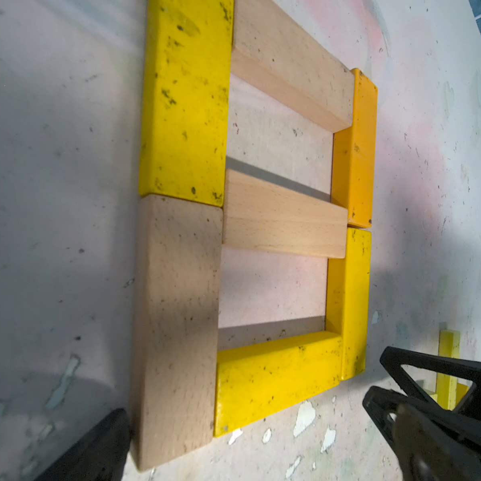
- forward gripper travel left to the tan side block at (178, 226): 2.9 cm
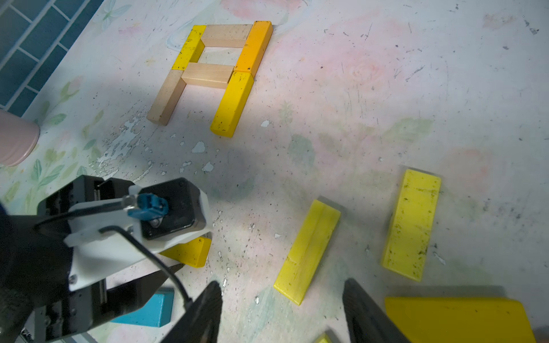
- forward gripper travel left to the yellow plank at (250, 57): 26.8 cm
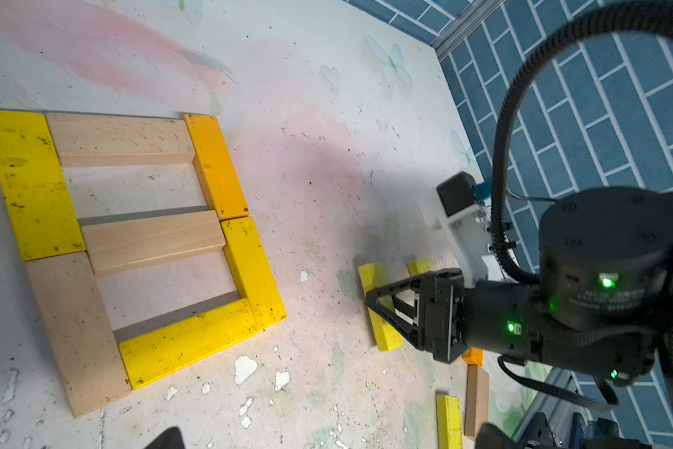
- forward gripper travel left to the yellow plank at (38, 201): 11.4 cm
